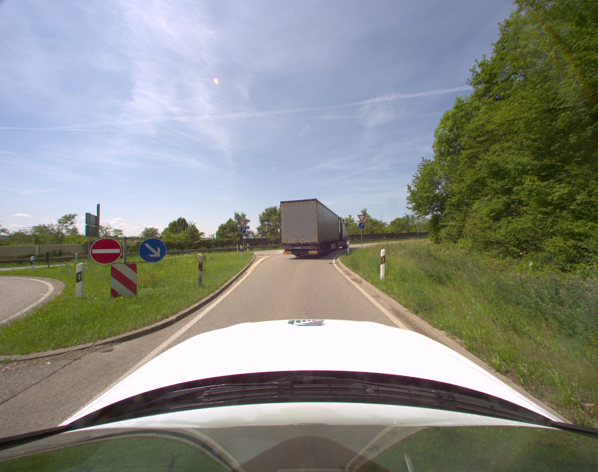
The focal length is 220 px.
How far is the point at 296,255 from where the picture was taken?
17.3 metres

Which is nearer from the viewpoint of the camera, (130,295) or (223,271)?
(130,295)

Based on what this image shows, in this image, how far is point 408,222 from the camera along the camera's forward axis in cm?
7159

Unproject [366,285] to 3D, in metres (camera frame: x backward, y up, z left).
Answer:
(-6.64, -1.50, -1.88)

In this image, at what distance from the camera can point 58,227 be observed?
2897cm

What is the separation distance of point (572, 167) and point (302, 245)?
1433cm

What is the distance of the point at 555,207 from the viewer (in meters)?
8.04

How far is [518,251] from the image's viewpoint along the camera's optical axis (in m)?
10.2

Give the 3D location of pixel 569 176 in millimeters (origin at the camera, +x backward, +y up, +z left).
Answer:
(-7464, 1918, -8889)

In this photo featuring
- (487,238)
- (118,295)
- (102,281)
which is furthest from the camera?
(487,238)

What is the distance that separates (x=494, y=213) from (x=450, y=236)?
21.2ft

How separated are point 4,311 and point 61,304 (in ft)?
6.88

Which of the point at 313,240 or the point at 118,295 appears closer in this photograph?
the point at 118,295

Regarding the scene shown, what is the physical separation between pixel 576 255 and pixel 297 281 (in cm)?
907

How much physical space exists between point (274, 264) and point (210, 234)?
31391mm

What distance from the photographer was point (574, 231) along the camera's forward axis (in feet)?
23.1

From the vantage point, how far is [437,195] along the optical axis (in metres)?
20.9

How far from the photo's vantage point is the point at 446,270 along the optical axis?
7606mm

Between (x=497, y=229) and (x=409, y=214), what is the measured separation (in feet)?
223

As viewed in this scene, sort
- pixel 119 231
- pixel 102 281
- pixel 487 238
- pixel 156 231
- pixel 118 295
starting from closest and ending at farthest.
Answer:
pixel 118 295, pixel 102 281, pixel 487 238, pixel 119 231, pixel 156 231

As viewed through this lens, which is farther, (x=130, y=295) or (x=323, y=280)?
(x=323, y=280)

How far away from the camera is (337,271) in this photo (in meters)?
9.50

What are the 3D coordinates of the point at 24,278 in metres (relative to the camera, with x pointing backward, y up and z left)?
(-11.91, -2.32, 14.86)
